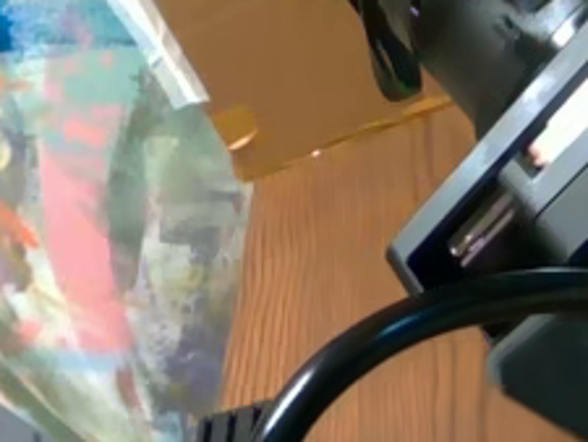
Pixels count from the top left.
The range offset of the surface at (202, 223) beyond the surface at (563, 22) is 84.5 centimeters.
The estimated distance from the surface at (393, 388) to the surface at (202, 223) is 44.1 centimeters.
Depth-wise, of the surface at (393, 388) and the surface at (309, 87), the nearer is the surface at (393, 388).
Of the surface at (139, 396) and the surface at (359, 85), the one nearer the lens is the surface at (359, 85).
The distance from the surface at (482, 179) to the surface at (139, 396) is 107.7 centimeters.
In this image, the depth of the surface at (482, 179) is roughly 13.5 centimeters.
